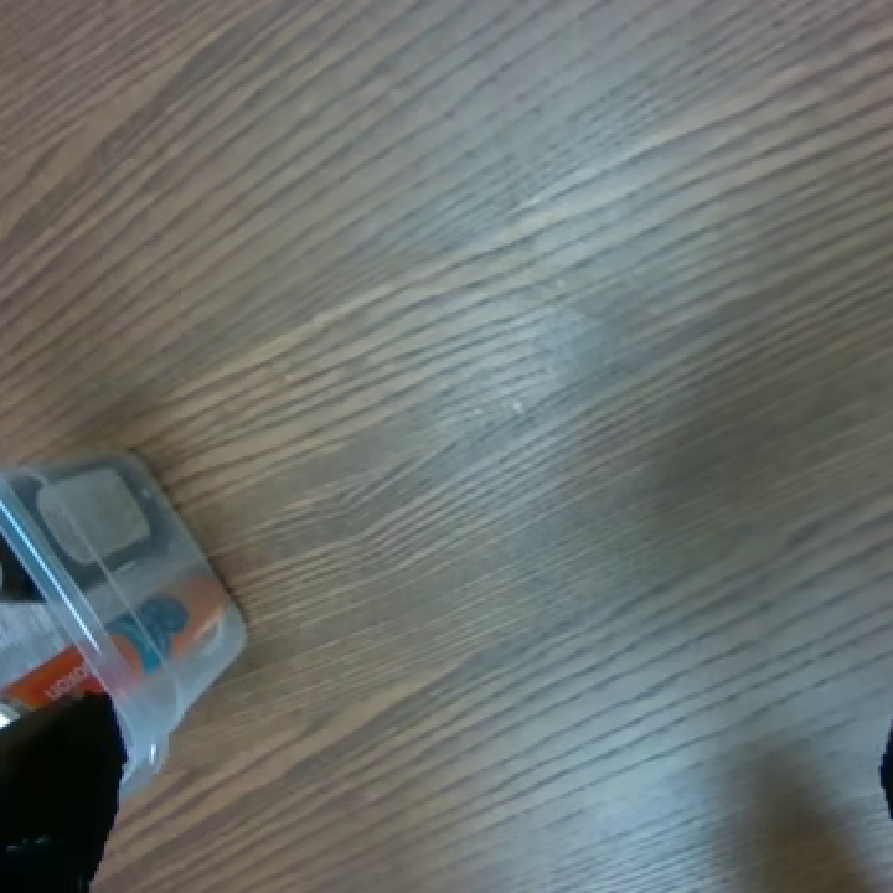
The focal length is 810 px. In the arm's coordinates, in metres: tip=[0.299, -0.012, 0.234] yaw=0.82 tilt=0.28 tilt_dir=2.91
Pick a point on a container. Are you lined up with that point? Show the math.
Container: pixel (55, 554)
Spot straight below the gripper: (579, 420)
Gap right in the image ~ -0.180 m
Gap up in the image ~ -0.040 m
Image right, in the arm's axes = (cos(yaw), sin(yaw)) = (cos(0.82), sin(0.82)) = (0.682, 0.731)
Image up, in the arm's axes = (-sin(yaw), cos(yaw)) = (-0.731, 0.682)
Move = gap right * image right + gap up * image up = -0.180 * (0.682, 0.731) + (-0.040) * (-0.731, 0.682) = (-0.094, -0.159) m
New position = tip + move = (0.299, -0.012) + (-0.094, -0.159) = (0.205, -0.171) m
Distance to move = sqrt((-0.094)**2 + (-0.159)**2) = 0.185 m
Lined up (within 0.02 m)? 0.185 >= 0.02, so no
